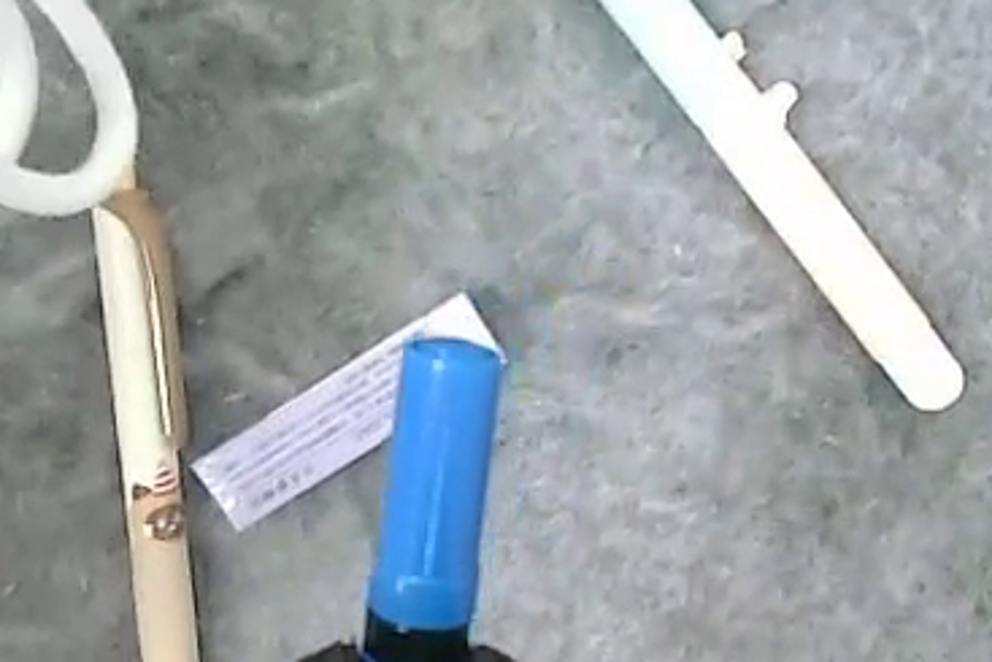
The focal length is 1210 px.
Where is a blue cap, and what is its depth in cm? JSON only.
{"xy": [433, 487], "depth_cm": 12.7}
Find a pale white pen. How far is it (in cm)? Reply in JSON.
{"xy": [725, 85], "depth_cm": 22.5}
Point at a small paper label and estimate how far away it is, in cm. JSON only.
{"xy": [312, 433], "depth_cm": 24.2}
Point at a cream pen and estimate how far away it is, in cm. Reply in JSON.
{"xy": [163, 584], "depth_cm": 24.4}
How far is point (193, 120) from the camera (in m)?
0.231
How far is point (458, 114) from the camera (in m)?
0.232
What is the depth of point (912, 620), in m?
0.254
